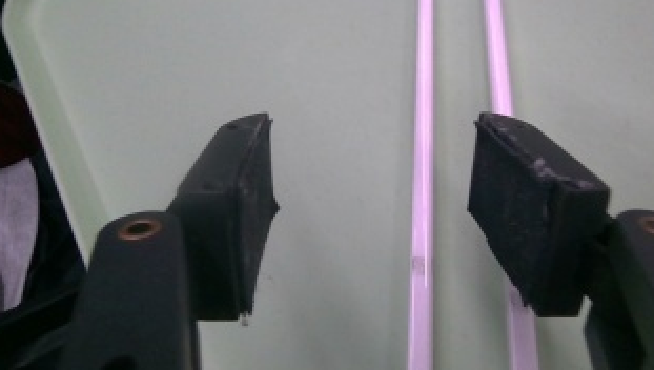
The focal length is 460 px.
Estimate, in the real 3D scene, the distance from the point at column 263, row 99 to the point at column 488, row 59. Use meters.
Answer:
~0.090 m
Give me the depth of the point at column 263, row 99. Use meters.
Answer:
~0.190 m
camera to the point at column 11, row 322 longer than camera to the point at column 488, row 59? True or false?
Answer:
False
Tell which is farther away: the point at column 173, row 221 or the point at column 488, row 278.
Answer:
The point at column 488, row 278
Of the two, the point at column 411, row 261 and the point at column 24, row 297, which is closest to the camera?
Answer:
The point at column 411, row 261
What is the direct line distance between the point at column 173, row 221 and the point at column 11, row 322 (meters)?
Answer:
~0.026 m
